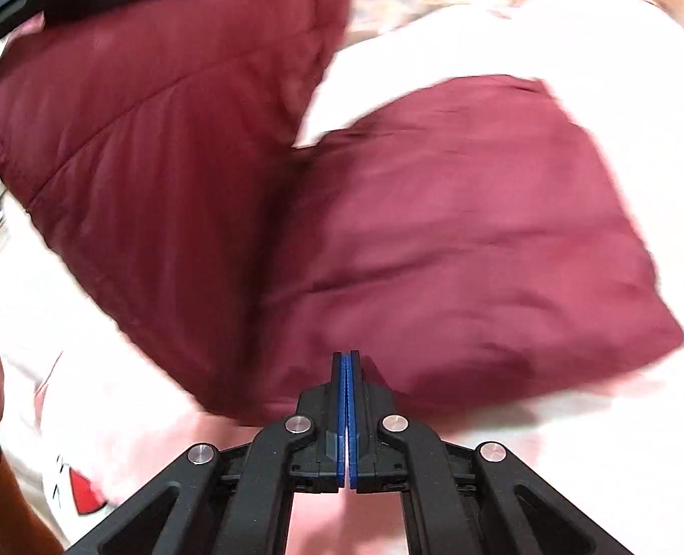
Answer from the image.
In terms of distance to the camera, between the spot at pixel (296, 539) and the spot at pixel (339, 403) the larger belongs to the spot at pixel (296, 539).
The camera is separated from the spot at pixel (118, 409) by 0.263 metres.
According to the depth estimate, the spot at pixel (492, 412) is 0.111 metres from the camera.
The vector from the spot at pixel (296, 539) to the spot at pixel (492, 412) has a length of 0.113 metres.
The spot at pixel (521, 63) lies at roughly 0.267 metres from the camera.
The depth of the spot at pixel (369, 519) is 0.108 metres.
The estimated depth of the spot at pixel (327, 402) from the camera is 0.087 metres.
